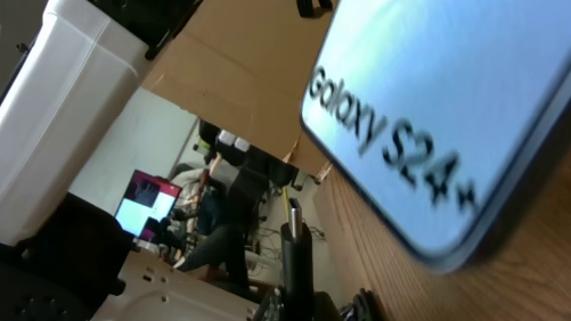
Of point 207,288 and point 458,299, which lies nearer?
point 207,288

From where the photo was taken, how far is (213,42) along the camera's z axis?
2.608 ft

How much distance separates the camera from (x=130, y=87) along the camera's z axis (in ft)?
0.748

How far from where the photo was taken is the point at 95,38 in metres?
0.209

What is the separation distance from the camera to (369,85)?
7.9cm

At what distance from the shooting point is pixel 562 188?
1.192ft

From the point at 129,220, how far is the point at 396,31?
2.748 m

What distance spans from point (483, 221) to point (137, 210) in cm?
277.4

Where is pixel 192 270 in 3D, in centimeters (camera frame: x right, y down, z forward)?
(-50.5, 60.0, 202.6)

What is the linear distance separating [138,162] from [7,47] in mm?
1432

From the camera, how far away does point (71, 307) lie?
11.09 inches

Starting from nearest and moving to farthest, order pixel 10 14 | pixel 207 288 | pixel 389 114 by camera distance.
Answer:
pixel 389 114 < pixel 207 288 < pixel 10 14

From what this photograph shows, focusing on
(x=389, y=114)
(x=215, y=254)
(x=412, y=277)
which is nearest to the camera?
(x=389, y=114)

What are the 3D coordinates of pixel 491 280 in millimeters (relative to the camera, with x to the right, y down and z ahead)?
(229, 134, 390)

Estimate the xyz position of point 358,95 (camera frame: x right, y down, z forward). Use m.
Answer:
(0.016, -0.015, 0.083)

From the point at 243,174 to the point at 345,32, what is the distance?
352.3 centimetres

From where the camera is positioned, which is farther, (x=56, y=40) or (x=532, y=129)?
(x=56, y=40)

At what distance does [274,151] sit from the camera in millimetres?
889

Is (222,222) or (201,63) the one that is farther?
(222,222)

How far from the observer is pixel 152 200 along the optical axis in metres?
2.660

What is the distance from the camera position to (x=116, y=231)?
32.7cm

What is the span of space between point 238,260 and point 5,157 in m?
1.862

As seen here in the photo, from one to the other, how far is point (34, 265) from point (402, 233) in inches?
11.62
